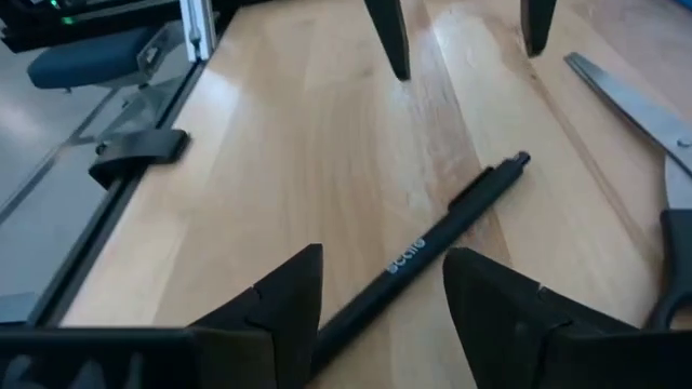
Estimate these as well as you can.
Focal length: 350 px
Should I tell a person facing the camera to turn to their left from the black pen seen at 489,185 to find the scissors seen at 668,131? yes
Would it be wrong to deny that the scissors seen at 668,131 is to the left of the black pen seen at 489,185, from the camera's perspective? no
